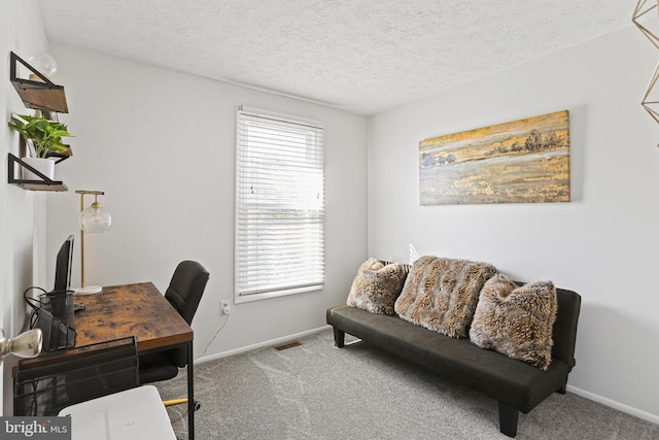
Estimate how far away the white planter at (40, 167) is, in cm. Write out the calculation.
Endpoints: (22, 169), (54, 169)
Actual span ≈ 14.4 cm
Apparent span = 54 - 22 = 32 px
Focal length ≈ 340 px
Distance from the camera = focal length * actual span / apparent span = 340 * 14.4 / 32 = 153.0 cm
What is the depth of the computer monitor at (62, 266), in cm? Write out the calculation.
Endpoints: (68, 236), (63, 291)
Actual span ≈ 25.8 cm
Apparent span = sqrt((68 - 63)^2 + (291 - 236)^2) = 55 px
Distance from the camera = focal length * actual span / apparent span = 340 * 25.8 / 55 = 159.5 cm
